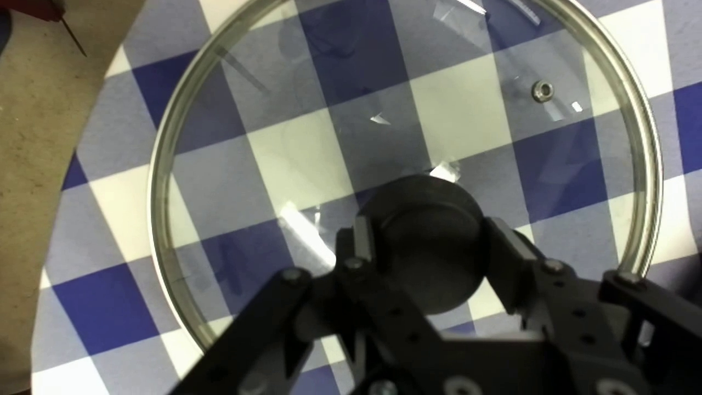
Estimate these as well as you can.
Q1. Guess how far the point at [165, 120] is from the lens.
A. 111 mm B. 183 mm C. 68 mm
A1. B

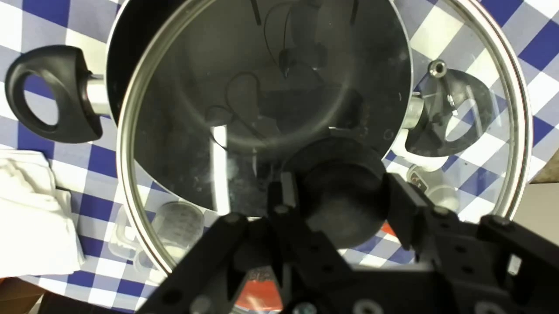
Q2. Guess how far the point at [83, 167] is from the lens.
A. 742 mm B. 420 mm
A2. B

